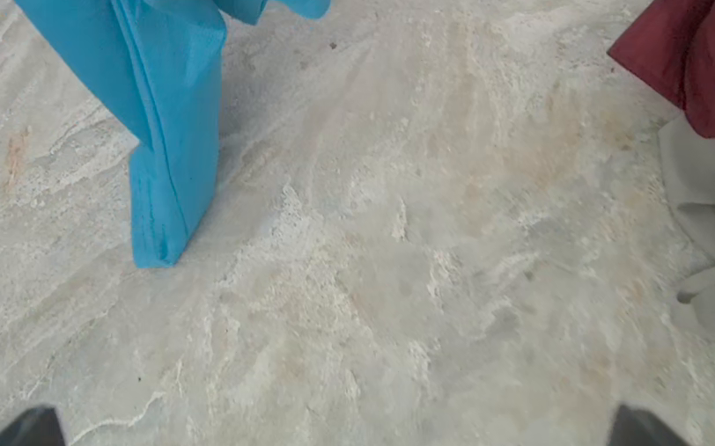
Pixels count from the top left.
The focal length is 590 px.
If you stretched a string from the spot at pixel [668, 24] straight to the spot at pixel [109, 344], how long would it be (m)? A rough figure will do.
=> 0.38
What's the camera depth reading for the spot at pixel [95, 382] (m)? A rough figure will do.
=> 0.39
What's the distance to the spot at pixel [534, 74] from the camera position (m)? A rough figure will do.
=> 0.38
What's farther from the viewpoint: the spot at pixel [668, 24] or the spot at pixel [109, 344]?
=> spot at pixel [109, 344]
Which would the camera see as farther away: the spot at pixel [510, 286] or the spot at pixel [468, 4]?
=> spot at pixel [468, 4]
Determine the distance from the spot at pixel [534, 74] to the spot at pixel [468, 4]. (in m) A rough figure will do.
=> 0.07
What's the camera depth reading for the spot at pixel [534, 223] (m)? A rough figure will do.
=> 0.36
